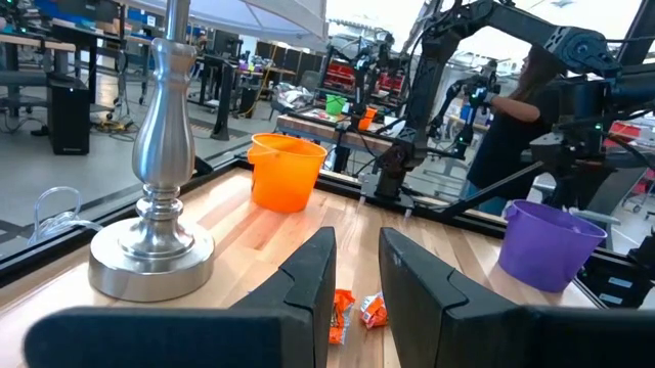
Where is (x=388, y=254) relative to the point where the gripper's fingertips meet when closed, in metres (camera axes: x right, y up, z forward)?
(0.006, 0.001, -0.019)

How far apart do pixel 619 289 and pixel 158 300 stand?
995 mm

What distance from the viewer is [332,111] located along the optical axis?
2.198 metres

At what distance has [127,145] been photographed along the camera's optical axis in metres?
3.658

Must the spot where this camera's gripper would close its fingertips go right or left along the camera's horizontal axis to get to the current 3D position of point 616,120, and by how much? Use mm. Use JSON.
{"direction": "right", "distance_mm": 427}

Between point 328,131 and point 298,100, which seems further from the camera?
point 298,100

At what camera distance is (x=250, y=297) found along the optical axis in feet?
0.205

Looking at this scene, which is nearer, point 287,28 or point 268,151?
point 287,28

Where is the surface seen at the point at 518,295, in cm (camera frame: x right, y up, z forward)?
(30.3, -17.5, 52.8)

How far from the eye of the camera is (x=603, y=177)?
52.1cm

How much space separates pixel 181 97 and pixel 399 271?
0.318m

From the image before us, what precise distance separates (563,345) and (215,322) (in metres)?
0.039

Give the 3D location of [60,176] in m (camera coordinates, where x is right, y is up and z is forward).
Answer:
(-2.148, 0.085, 2.617)

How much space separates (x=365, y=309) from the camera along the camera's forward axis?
1.254 feet

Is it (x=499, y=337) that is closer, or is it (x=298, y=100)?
(x=499, y=337)

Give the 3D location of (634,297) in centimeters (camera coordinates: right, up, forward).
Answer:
(73.2, -26.8, 79.1)

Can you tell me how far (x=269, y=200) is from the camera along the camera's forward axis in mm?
633

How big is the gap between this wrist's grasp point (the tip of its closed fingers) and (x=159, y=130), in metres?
0.289

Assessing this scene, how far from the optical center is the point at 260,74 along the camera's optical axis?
536.4 cm

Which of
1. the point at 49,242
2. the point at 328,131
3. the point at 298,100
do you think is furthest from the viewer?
the point at 298,100

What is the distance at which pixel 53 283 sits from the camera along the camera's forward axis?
1.101 ft

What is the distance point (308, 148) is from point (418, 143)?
0.786ft

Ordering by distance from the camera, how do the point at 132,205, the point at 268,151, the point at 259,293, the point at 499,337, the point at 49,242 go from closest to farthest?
the point at 499,337
the point at 259,293
the point at 49,242
the point at 132,205
the point at 268,151

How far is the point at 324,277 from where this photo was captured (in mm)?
72

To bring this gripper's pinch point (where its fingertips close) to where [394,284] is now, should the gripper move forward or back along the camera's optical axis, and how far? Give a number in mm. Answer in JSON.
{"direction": "back", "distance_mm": 24}

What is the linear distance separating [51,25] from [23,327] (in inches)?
175.01

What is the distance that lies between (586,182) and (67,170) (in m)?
3.429
